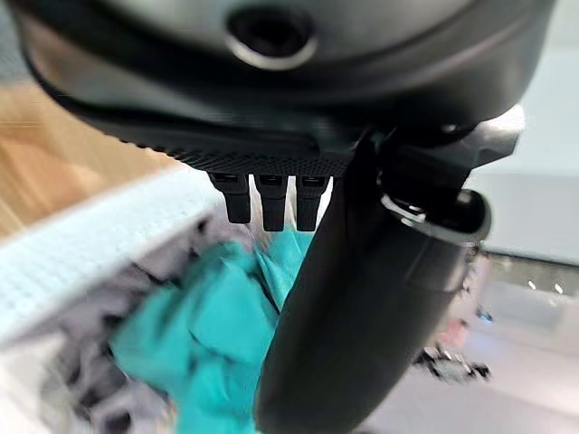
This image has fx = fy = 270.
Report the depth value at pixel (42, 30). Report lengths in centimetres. It's roughly 4.0 centimetres from the lens.
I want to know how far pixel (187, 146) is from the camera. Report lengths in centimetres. Somewhere near 6.2 centimetres.
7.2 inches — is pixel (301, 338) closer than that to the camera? Yep
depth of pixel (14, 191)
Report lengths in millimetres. Roughly 201 millimetres.
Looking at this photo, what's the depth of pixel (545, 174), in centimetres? Its depth is about 25.1 centimetres.
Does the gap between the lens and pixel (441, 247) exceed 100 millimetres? Nope
